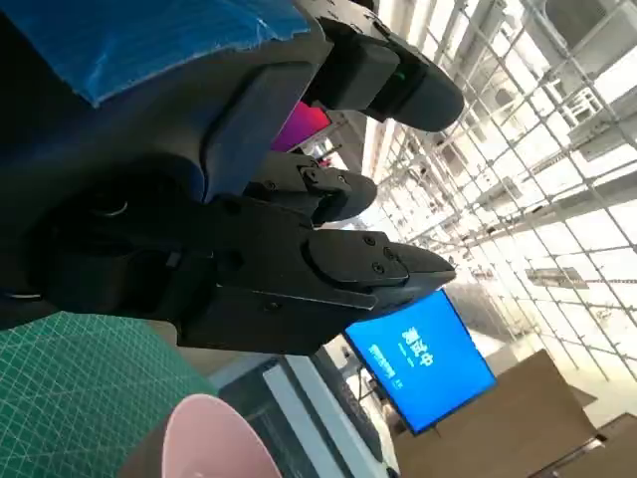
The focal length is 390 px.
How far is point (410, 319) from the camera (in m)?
1.23
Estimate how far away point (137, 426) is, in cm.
37.3
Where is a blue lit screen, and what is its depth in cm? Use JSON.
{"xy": [423, 363], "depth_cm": 123.3}
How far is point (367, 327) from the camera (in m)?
1.20
